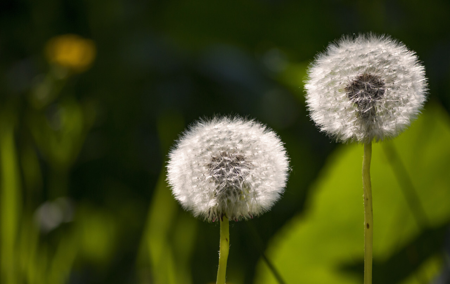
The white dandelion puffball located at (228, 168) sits 23.3 cm from the camera.
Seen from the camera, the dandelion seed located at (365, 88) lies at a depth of 22.5 cm.
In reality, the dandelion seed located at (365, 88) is 4.3 cm wide.
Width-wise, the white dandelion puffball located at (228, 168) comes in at 4.5 cm.
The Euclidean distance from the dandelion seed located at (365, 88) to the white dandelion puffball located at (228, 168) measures 5.8 cm.
